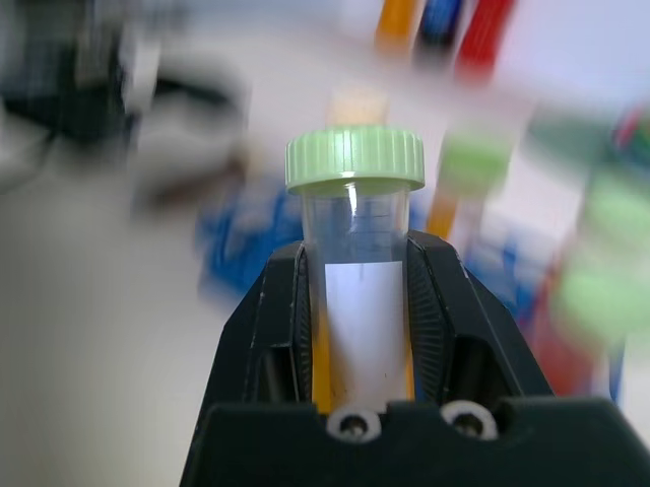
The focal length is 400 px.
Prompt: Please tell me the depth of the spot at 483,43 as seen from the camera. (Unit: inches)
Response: 25.6 in or so.

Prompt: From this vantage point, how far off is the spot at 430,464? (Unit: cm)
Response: Close to 4.8 cm.

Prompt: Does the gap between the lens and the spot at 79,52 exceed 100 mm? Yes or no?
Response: Yes.

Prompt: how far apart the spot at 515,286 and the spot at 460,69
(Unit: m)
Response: That's roughly 0.564 m.

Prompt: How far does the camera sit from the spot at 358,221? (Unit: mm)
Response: Roughly 89 mm from the viewpoint.

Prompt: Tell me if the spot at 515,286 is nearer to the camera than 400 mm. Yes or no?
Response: Yes.

